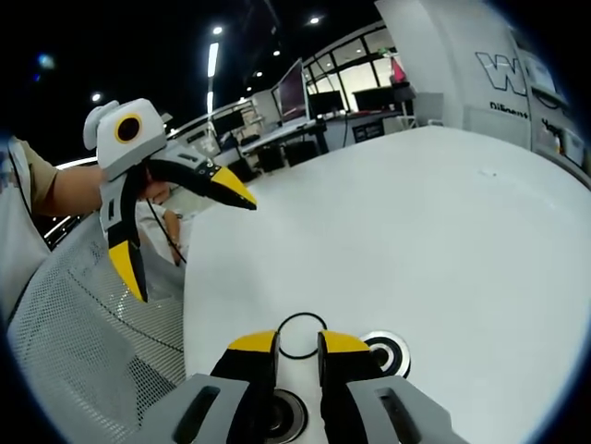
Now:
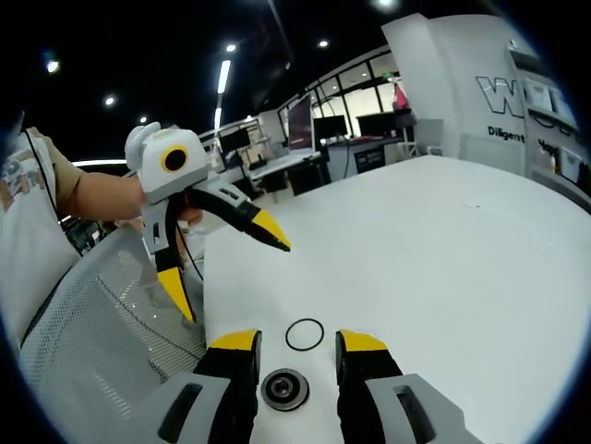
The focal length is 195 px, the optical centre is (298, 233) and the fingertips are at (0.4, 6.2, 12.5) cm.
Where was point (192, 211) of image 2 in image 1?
[156, 185]
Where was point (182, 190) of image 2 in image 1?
[140, 161]
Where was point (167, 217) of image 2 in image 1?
[124, 192]
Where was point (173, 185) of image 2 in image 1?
[129, 157]
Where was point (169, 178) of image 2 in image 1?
[124, 149]
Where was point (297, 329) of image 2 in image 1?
[293, 325]
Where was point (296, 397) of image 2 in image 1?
[290, 430]
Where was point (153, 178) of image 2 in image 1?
[108, 152]
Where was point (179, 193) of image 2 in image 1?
[138, 166]
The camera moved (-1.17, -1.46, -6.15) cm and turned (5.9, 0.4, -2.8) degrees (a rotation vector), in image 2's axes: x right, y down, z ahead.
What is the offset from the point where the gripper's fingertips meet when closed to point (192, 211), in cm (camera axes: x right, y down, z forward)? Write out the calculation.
In image 1: (156, 185)
Lens distortion: too large to triangulate
Depth by eye ≈ 21.9 cm
Right of the camera ≈ -13.3 cm
Down from the camera ≈ -2.8 cm
From the fingertips = (right, down, depth) - fingertips = (-13.3, -2.8, 21.9) - (0.4, 6.2, 12.5) = (-13.7, -9.0, 9.4) cm
If I closed now, would that point be between the fingertips? no
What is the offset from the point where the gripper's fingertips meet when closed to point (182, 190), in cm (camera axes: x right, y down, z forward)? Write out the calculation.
In image 1: (140, 161)
Lens distortion: too large to triangulate
Depth by eye ≈ 17.9 cm
Right of the camera ≈ -12.4 cm
Down from the camera ≈ -4.7 cm
From the fingertips = (right, down, depth) - fingertips = (-12.4, -4.7, 17.9) - (0.4, 6.2, 12.5) = (-12.8, -10.9, 5.4) cm
If I closed now, would that point be between the fingertips? no
